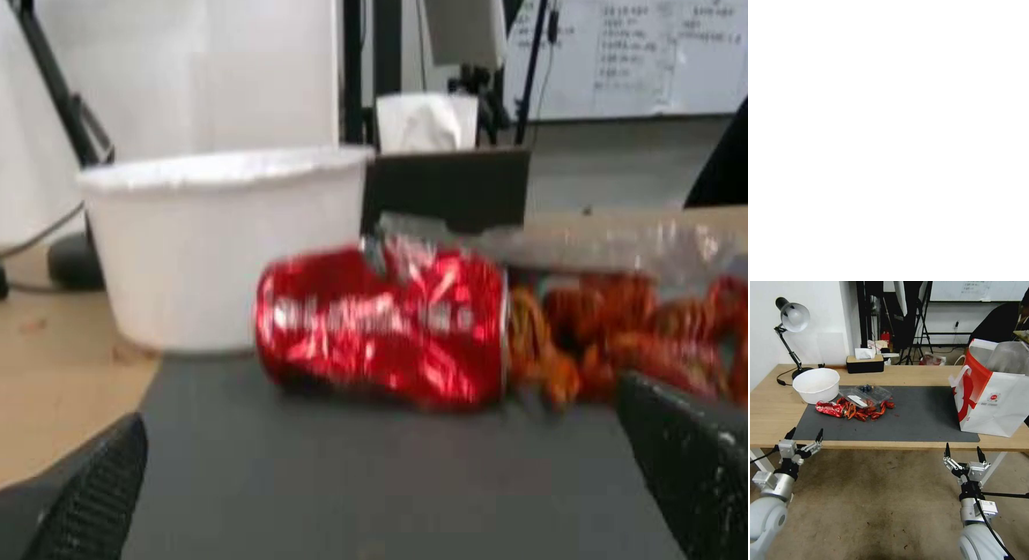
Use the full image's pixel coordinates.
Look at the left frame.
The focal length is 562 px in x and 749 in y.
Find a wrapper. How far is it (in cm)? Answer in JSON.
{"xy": [381, 328], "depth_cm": 31.5}
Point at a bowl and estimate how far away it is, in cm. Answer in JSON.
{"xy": [224, 247], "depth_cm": 35.4}
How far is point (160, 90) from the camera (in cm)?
73.5
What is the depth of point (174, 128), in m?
0.745
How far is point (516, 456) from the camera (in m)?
0.270
